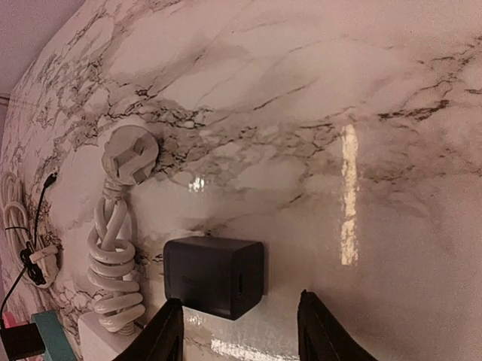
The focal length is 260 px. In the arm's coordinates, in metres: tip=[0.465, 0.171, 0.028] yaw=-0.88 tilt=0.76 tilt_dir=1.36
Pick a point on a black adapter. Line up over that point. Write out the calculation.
Black adapter: at (213, 274)
Where the gripper would land: (237, 310)
Error right in the image ≈ -0.004 m
Error up in the image ≈ 0.017 m
Image right, in the arm's axes = (cos(yaw), sin(yaw)) = (cos(-0.88), sin(-0.88)) = (0.637, -0.771)
Image up, in the arm's axes = (-sin(yaw), cos(yaw)) = (0.771, 0.637)
Move = error right × image right + error up × image up = -0.004 × (0.637, -0.771) + 0.017 × (0.771, 0.637) = (0.011, 0.014) m
New position = tip + move = (0.465, 0.171) + (0.011, 0.014) = (0.476, 0.185) m
Distance to move = √(0.011² + 0.014²) = 0.018 m
Already lined up (within 0.02 m)? 0.018 < 0.02, so yes
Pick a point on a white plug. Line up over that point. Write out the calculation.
White plug: at (129, 157)
Where the gripper would land: (237, 310)
Error right in the image ≈ -0.064 m
Error up in the image ≈ 0.069 m
Image right, in the arm's axes = (cos(yaw), sin(yaw)) = (cos(-0.88), sin(-0.88)) = (0.637, -0.771)
Image up, in the arm's axes = (-sin(yaw), cos(yaw)) = (0.771, 0.637)
Move = error right × image right + error up × image up = -0.064 × (0.637, -0.771) + 0.069 × (0.771, 0.637) = (0.012, 0.093) m
New position = tip + move = (0.465, 0.171) + (0.012, 0.093) = (0.477, 0.264) m
Distance to move = √(0.012² + 0.093²) = 0.094 m
Already lined up (within 0.02 m)? 0.094 ≥ 0.02, so no
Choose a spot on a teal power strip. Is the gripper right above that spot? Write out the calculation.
Teal power strip: at (57, 346)
Where the gripper would land: (237, 310)
Error right in the image ≈ -0.244 m
Error up in the image ≈ -0.123 m
Image right, in the arm's axes = (cos(yaw), sin(yaw)) = (cos(-0.88), sin(-0.88)) = (0.637, -0.771)
Image up, in the arm's axes = (-sin(yaw), cos(yaw)) = (0.771, 0.637)
Move = error right × image right + error up × image up = -0.244 × (0.637, -0.771) + (-0.123) × (0.771, 0.637) = (-0.250, 0.110) m
New position = tip + move = (0.465, 0.171) + (-0.250, 0.110) = (0.215, 0.281) m
Distance to move = √((-0.250)² + 0.110²) = 0.273 m
Lined up (within 0.02 m)? 0.273 ≥ 0.02, so no
